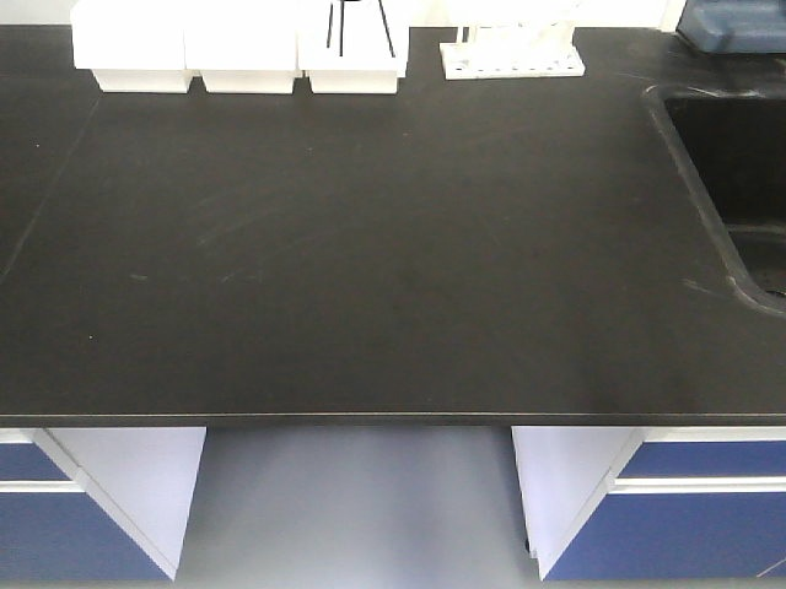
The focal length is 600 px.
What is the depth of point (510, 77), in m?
0.957
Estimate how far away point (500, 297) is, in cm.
65.4
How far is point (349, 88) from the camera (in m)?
0.915
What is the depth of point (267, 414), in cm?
57.8
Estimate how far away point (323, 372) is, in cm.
60.7
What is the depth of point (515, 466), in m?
1.337
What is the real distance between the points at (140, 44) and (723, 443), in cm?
103.3
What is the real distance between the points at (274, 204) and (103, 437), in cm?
39.4
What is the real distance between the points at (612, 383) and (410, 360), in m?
0.201
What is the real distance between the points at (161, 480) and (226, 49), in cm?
73.2
